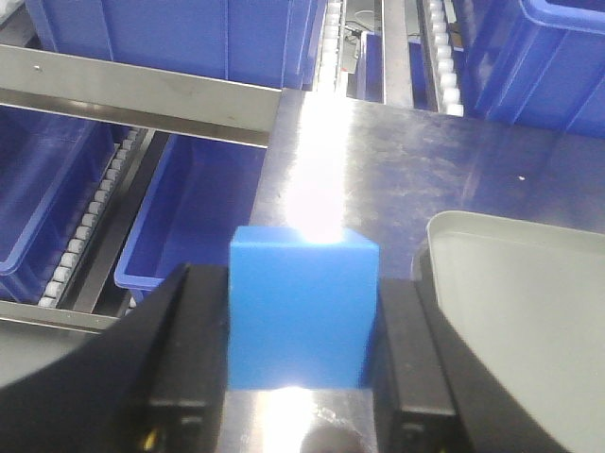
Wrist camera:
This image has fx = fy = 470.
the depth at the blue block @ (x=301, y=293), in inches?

~4.0 inches.

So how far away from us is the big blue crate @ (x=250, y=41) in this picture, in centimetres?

~53.4 centimetres.

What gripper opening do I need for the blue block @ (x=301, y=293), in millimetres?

~32 millimetres.

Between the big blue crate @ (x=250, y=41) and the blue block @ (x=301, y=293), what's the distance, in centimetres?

~48.1 centimetres.

